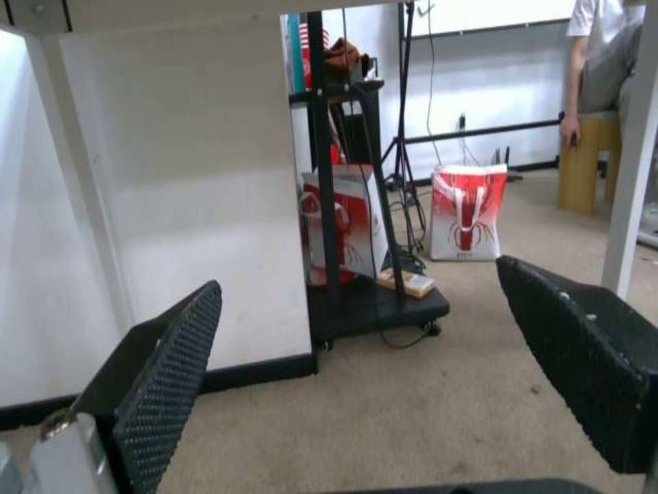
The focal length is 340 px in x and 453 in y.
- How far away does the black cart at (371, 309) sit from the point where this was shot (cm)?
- 101.8 centimeters
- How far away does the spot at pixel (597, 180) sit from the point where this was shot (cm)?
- 211.0 centimeters
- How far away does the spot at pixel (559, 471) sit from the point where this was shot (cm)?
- 59.9 centimeters
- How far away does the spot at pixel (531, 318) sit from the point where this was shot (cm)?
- 9.8 centimeters
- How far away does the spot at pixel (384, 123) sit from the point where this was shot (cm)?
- 280.5 centimeters
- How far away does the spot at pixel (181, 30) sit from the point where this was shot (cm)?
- 70.9 centimeters
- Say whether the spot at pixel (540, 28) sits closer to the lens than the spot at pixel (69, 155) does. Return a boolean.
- false
